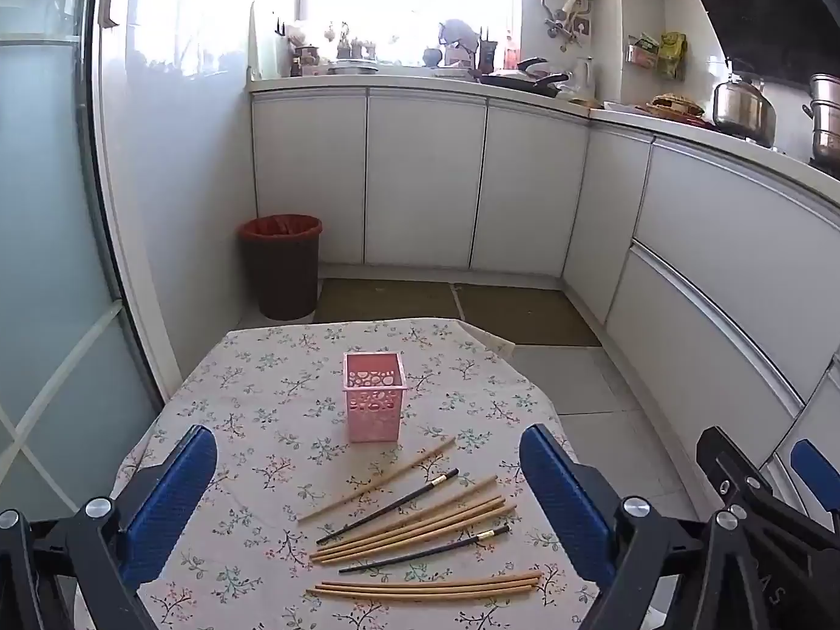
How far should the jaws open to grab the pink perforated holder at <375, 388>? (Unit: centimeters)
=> 7.0cm.
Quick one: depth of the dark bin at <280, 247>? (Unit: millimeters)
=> 1078mm.
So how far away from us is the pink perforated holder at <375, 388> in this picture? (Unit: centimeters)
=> 44.0cm.
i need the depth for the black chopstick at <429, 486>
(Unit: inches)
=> 16.9in.
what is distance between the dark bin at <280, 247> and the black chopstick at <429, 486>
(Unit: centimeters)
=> 85.0cm.
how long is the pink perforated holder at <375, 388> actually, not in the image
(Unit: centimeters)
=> 12.1cm.
